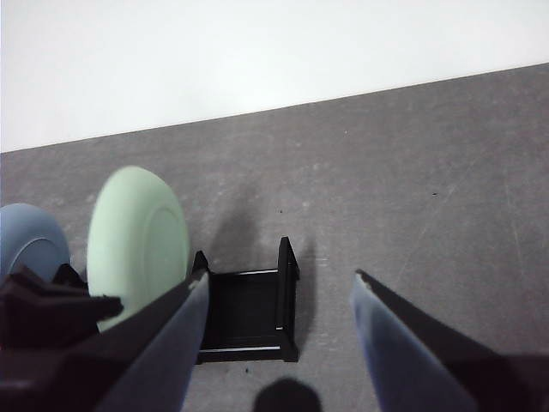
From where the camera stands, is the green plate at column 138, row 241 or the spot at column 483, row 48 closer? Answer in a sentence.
Comparing how far the green plate at column 138, row 241 and the spot at column 483, row 48 are from the camera, the nearer is the green plate at column 138, row 241.

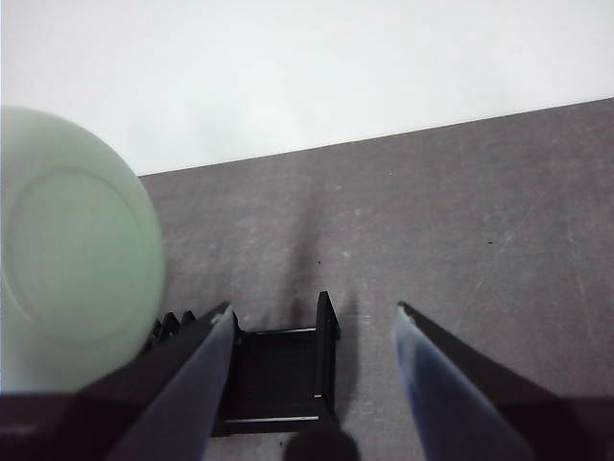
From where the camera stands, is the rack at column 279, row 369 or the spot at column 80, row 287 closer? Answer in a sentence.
Comparing how far the rack at column 279, row 369 and the spot at column 80, row 287 are from the camera, the nearer is the spot at column 80, row 287.

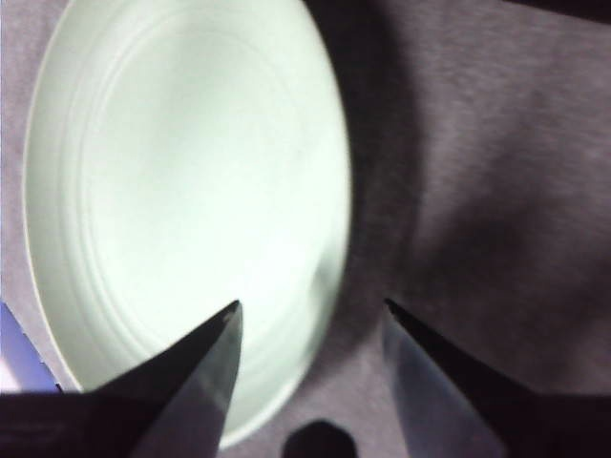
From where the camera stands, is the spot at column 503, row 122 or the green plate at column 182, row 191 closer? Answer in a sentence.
Comparing how far the spot at column 503, row 122 and the green plate at column 182, row 191 are from the camera, the nearer is the spot at column 503, row 122.

